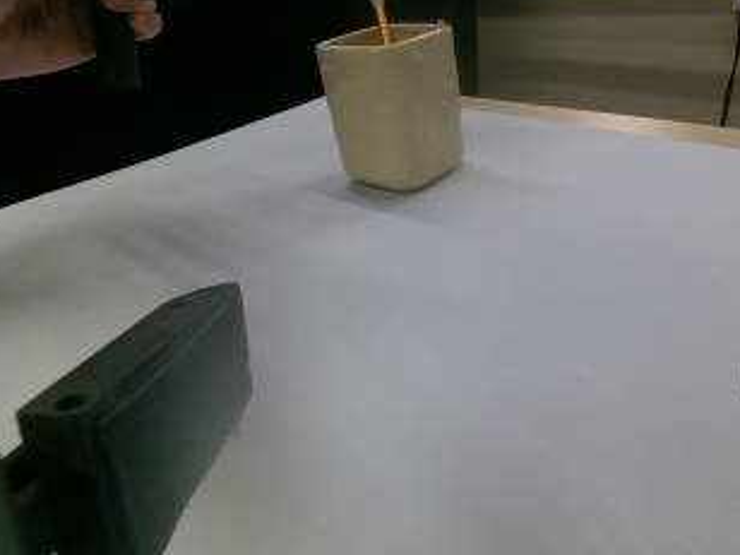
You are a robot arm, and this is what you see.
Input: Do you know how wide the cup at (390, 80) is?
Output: 97 millimeters wide.
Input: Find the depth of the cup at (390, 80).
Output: Roughly 354 millimeters.
